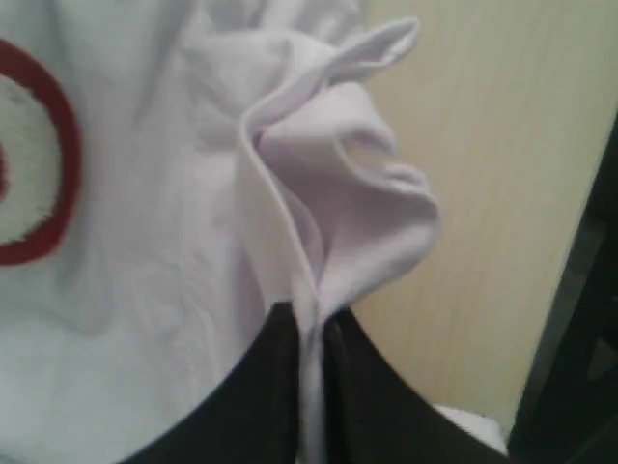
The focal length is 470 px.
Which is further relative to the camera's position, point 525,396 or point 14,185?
point 525,396

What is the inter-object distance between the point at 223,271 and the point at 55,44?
0.098 m

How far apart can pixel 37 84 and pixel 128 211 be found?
53mm

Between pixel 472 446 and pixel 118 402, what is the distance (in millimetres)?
167

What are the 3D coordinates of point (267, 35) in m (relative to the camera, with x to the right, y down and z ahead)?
(-0.014, -0.063, 0.171)

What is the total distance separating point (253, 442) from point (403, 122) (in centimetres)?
15.2

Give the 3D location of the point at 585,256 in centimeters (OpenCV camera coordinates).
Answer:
(11.6, 1.9, 20.0)

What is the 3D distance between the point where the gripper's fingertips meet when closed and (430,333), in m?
0.105

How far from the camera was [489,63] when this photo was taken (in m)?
0.184

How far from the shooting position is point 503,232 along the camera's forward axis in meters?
0.199

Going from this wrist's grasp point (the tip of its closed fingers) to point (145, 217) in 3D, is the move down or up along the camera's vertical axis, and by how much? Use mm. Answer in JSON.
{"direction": "up", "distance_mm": 29}

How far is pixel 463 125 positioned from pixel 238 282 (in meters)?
0.108

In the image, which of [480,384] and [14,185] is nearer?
[14,185]

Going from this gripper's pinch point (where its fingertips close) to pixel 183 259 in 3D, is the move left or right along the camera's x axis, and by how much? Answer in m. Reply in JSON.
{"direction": "left", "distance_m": 0.048}

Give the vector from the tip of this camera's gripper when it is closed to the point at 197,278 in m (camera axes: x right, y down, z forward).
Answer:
(-0.043, -0.006, 0.059)

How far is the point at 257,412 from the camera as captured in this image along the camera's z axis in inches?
2.78

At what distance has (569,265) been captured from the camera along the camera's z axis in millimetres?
201

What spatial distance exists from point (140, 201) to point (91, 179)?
2.0 cm

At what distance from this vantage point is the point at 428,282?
204mm

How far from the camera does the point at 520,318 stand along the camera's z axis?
0.207 metres

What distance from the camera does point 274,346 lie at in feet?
0.301

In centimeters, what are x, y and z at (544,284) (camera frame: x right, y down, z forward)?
(10.0, 3.1, 20.3)

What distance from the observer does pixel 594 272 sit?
0.201 meters

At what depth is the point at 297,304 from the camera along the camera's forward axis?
0.111m
